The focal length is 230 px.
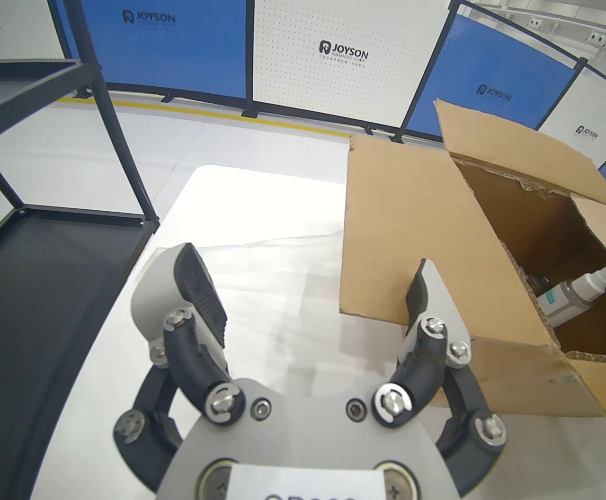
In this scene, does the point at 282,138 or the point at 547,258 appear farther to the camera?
the point at 282,138

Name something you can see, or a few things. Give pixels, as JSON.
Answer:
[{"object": "bottle", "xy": [568, 296]}]

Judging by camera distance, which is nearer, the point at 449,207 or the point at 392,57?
the point at 449,207

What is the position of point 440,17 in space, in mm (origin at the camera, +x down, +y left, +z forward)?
(-1803, -1011, 1573)

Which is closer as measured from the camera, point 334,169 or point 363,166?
point 363,166

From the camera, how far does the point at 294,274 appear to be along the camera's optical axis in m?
0.309

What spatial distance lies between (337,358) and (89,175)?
1677 mm

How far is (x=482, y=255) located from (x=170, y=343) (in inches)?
7.18

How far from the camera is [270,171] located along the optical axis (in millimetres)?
1574

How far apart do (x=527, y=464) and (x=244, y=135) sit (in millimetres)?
2151

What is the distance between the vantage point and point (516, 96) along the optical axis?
1.995 meters

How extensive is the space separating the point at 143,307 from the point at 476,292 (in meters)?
0.166

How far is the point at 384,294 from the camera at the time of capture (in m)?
0.126

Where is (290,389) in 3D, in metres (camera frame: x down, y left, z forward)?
(0.138, 0.018, 0.222)

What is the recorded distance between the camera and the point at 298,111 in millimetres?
2108

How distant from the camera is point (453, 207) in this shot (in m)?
0.182

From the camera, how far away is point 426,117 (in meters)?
2.175

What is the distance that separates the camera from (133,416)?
0.216ft
